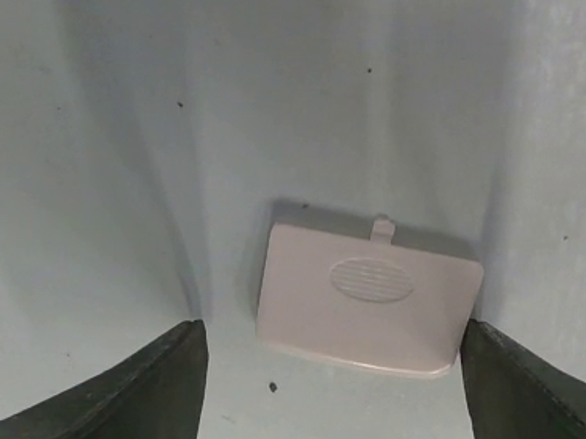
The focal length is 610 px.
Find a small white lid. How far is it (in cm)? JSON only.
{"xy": [371, 303], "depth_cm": 14.9}
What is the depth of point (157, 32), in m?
0.119
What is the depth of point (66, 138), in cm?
13.2
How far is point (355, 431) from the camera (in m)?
0.173
